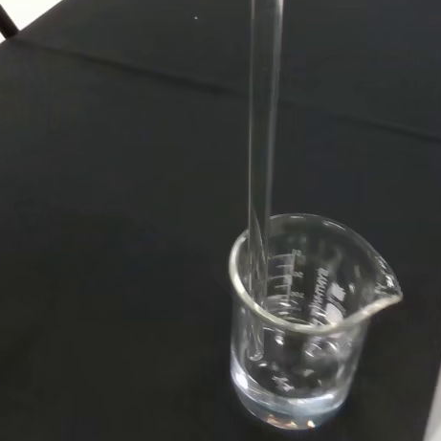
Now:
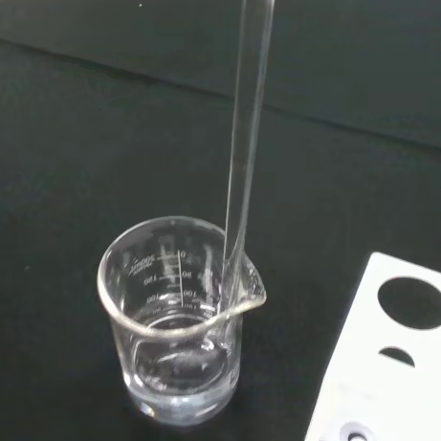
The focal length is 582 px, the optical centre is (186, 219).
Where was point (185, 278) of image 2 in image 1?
[296, 279]
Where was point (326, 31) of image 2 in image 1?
[386, 42]
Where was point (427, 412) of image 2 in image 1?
out of view
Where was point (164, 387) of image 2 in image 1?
[290, 389]
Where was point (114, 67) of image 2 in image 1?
[178, 77]
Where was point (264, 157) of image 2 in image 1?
[341, 164]
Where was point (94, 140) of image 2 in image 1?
[167, 147]
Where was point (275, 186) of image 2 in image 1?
[356, 192]
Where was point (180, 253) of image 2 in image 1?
[295, 252]
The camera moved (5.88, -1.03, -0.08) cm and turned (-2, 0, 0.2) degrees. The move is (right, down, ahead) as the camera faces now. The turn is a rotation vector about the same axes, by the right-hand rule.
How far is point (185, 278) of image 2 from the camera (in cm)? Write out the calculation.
Same point in image 1: (296, 279)
Lens distortion: small
With the camera's turn undone = (296, 279) rotated by (2, 0, -0.2) degrees = (296, 258)
Shift in x = 296 − 185 = 111 px
Pixels from centre = 296 − 186 = 110 px
Depth = (focal length × move right − pixels from centre × move ahead) ÷ shift = (582 × 5.88 − 110 × (-0.08)) ÷ 111 = (3422.16 − (-8.8)) ÷ 111 = 3430.96 ÷ 111 = 30.9 cm
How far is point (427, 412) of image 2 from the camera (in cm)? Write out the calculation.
Same point in image 1: out of view, so can't triangulate
Depth by eye ≈ 22.8 cm
